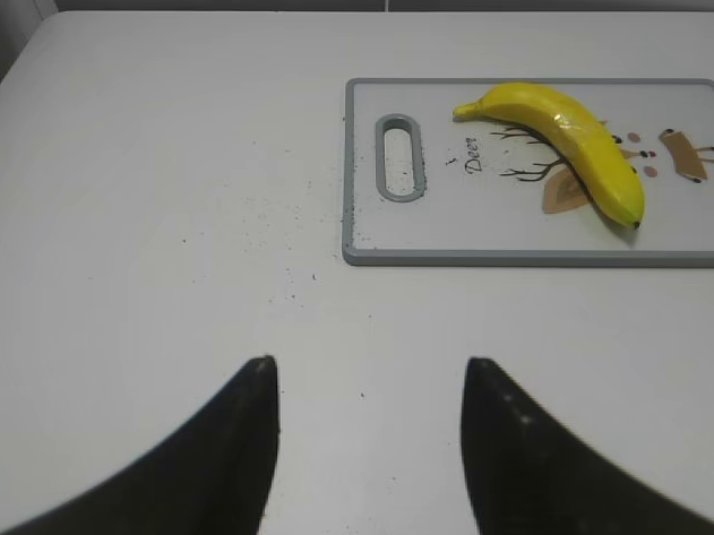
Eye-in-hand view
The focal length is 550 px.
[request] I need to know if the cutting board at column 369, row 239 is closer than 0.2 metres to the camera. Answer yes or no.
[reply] No
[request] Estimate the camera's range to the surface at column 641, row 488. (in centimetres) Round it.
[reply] The depth is 7 centimetres.
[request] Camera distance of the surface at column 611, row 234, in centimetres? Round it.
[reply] Looks like 42 centimetres.
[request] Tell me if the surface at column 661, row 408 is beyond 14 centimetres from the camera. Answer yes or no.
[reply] Yes
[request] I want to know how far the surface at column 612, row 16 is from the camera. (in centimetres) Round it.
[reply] Roughly 61 centimetres.
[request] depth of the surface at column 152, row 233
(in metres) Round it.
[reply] Approximately 0.44 metres.
